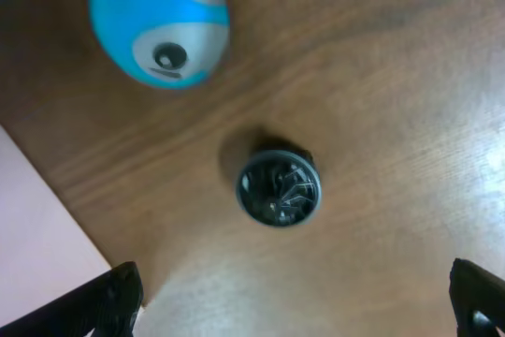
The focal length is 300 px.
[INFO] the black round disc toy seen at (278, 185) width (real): 5.1 cm
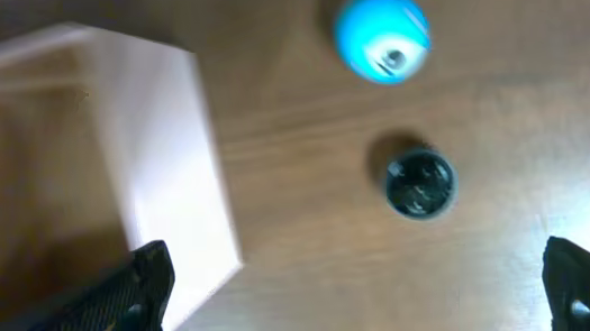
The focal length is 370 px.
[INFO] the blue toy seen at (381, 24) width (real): 6.3 cm
